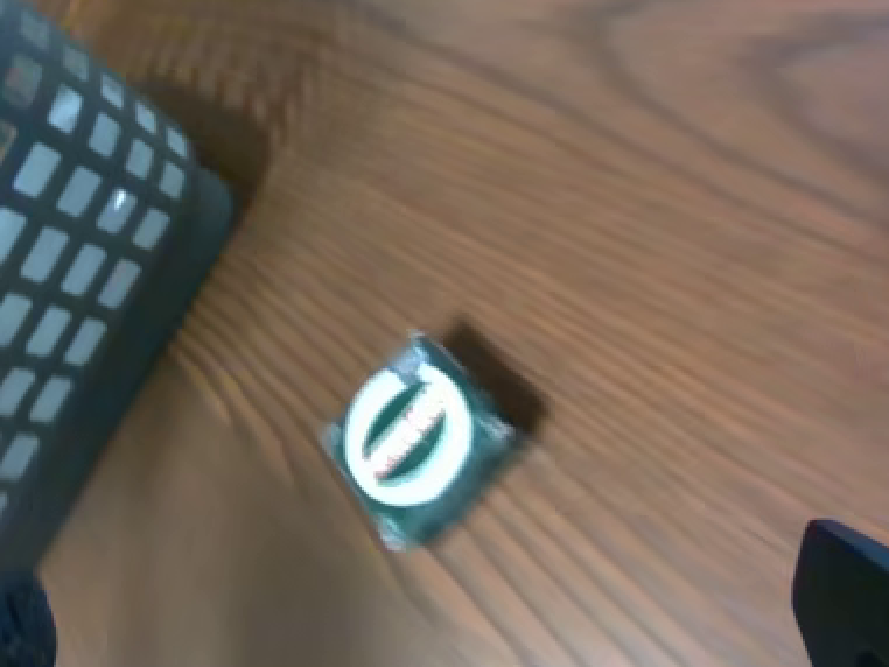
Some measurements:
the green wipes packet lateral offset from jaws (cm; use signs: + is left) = -0.6
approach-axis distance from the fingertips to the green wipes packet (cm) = 17.7
